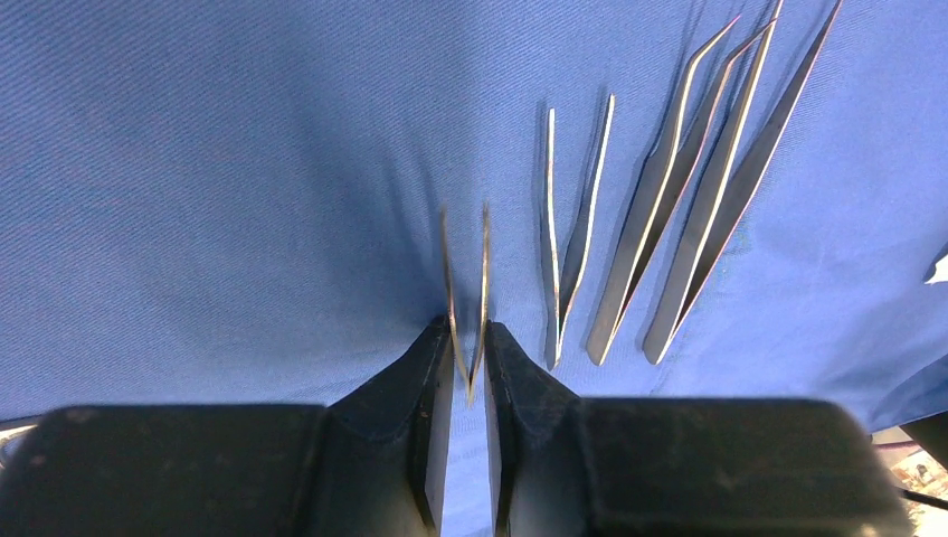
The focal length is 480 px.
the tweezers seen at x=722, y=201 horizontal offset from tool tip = right by 79 mm
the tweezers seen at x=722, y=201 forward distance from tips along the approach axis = 29 mm
